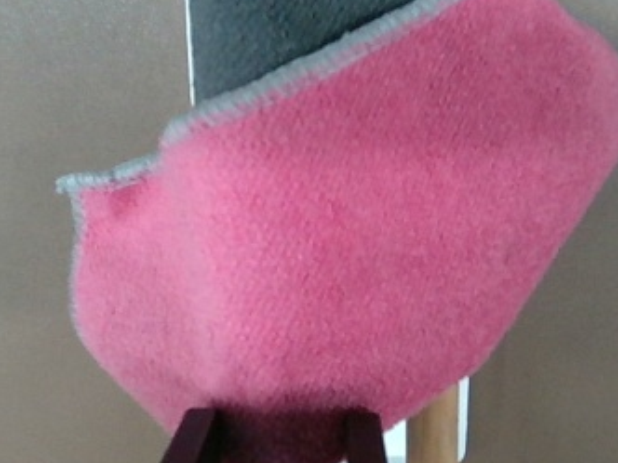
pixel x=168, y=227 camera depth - 16.9 cm.
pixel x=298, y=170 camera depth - 14.9 cm.
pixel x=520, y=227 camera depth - 16.6 cm.
